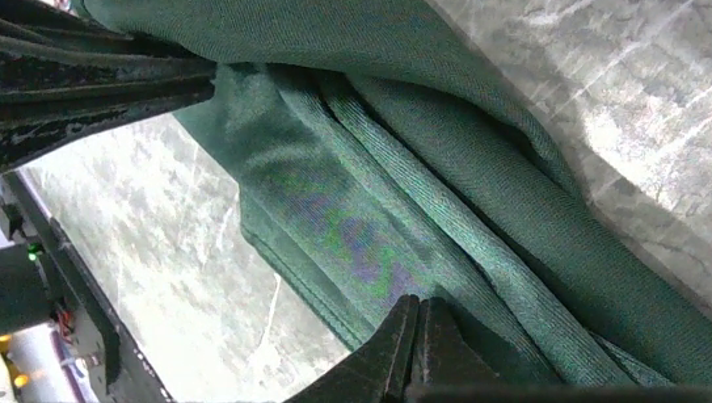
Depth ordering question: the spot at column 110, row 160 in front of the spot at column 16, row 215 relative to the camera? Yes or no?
yes
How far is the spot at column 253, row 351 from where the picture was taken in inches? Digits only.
10.1
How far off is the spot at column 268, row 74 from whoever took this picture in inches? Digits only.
6.4
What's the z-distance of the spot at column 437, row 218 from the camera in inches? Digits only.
5.3
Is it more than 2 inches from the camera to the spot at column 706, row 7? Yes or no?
yes
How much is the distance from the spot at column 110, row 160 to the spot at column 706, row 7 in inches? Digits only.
12.2
